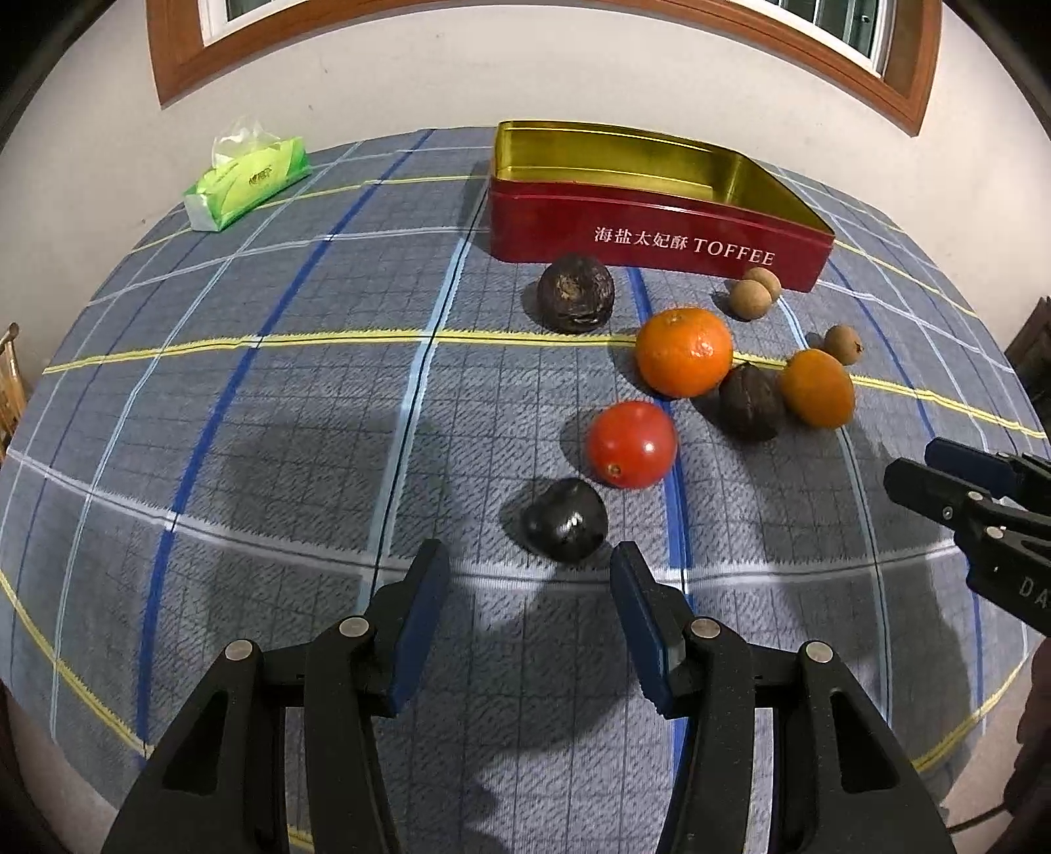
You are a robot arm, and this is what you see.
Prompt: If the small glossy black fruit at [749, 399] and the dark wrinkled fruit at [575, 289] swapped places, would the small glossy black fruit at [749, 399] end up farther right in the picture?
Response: no

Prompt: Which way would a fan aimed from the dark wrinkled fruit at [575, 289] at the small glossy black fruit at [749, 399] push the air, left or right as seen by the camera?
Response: right

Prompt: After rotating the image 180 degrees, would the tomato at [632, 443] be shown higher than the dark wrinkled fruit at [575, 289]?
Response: yes

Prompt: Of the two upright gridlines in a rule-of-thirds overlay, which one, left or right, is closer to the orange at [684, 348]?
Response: right

